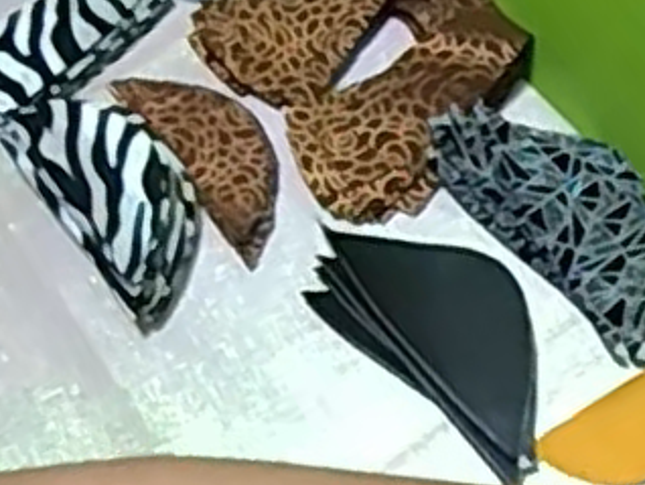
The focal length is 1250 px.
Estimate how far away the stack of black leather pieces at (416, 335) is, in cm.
61.5
